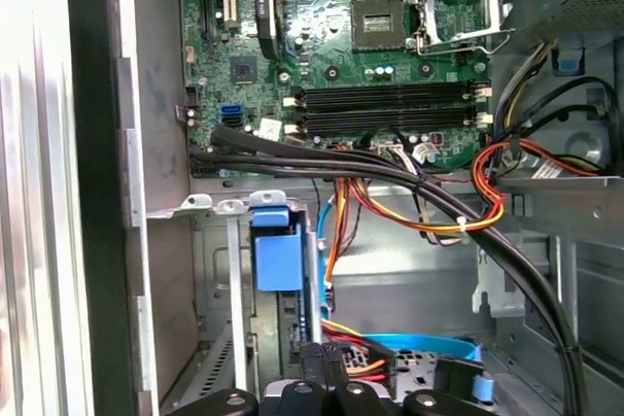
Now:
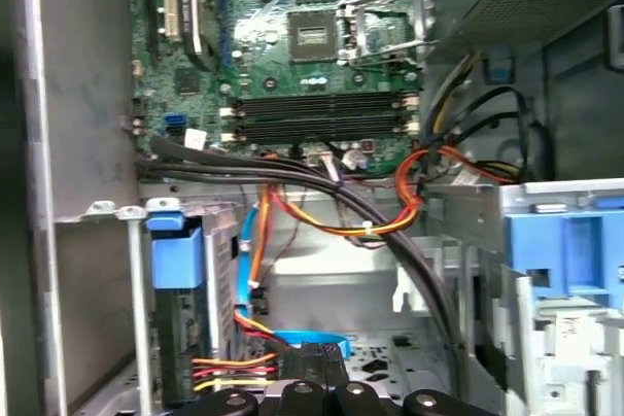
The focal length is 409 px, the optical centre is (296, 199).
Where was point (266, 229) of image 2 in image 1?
[341, 225]
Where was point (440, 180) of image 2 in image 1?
[511, 175]
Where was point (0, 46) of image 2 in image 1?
[91, 22]
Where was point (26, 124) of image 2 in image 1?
[118, 107]
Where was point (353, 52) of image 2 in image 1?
[421, 40]
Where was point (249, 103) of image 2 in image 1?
[312, 93]
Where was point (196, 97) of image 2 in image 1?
[253, 86]
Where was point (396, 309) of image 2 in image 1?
[475, 309]
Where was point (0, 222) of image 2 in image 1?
[90, 218]
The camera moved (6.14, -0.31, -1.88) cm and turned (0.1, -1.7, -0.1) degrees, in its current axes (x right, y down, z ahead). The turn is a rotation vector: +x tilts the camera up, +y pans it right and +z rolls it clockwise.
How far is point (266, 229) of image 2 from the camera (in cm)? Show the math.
Same point in image 1: (341, 225)
Lens distortion: small
Corrected for the turn = (341, 225) rotated by (-0.1, 1.7, 0.1) degrees = (353, 226)
Parallax in x = 353 - 266 = 87 px
Pixels from centre = 353 - 296 = 57 px
Depth = (focal length * move right - pixels from centre * move ahead) / parallax = (409 * 6.14 - 57 * (-1.88)) / 87 = (2511.26 - (-107.16)) / 87 = 2618.42 / 87 = 30.1 cm
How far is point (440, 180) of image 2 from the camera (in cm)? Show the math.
Same point in image 1: (511, 175)
Lens distortion: small
Corrected for the turn = (511, 175) rotated by (-0.1, 1.7, 0.1) degrees = (527, 176)
Parallax in x = 527 - 440 = 87 px
Pixels from centre = 527 - 296 = 231 px
Depth = (focal length * move right - pixels from centre * move ahead) / parallax = (409 * 6.14 - 231 * (-1.88)) / 87 = (2511.26 - (-434.28)) / 87 = 2945.54 / 87 = 33.9 cm
